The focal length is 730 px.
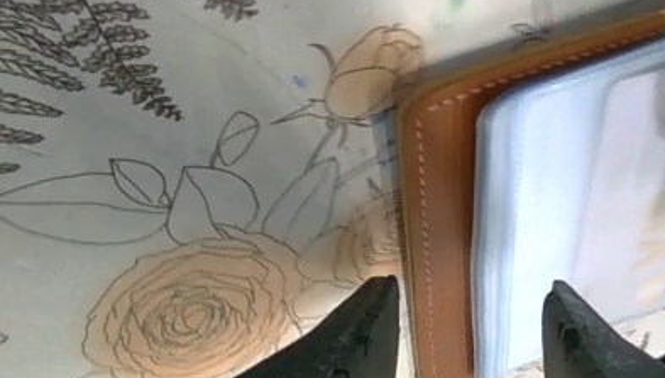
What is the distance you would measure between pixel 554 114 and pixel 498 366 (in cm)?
8.0

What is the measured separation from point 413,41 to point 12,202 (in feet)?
0.215

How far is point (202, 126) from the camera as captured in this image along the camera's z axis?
11.9cm

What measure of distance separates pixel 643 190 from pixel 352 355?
92mm

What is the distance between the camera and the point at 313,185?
0.445 ft

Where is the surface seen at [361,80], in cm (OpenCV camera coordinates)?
(0.5, -1.8, 12.5)

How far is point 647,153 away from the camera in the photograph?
0.492ft

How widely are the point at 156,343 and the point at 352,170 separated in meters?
0.049

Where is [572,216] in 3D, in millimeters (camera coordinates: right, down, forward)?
(53, 6, 155)

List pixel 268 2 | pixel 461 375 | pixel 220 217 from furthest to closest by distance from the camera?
pixel 461 375
pixel 220 217
pixel 268 2

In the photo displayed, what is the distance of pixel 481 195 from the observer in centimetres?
14.6

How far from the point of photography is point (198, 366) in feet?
0.501

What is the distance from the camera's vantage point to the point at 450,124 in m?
0.135

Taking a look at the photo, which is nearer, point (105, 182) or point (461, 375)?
point (105, 182)

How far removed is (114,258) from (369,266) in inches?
2.00

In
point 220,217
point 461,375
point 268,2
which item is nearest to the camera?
point 268,2

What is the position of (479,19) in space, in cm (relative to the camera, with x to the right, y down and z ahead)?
(2.6, -3.0, 12.6)

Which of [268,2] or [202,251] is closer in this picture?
[268,2]

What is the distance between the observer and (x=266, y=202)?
0.438ft

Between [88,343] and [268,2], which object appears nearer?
[268,2]

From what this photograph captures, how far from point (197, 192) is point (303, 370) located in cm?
4.3

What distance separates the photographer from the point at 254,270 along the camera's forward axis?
5.61 inches

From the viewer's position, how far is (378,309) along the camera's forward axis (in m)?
0.123
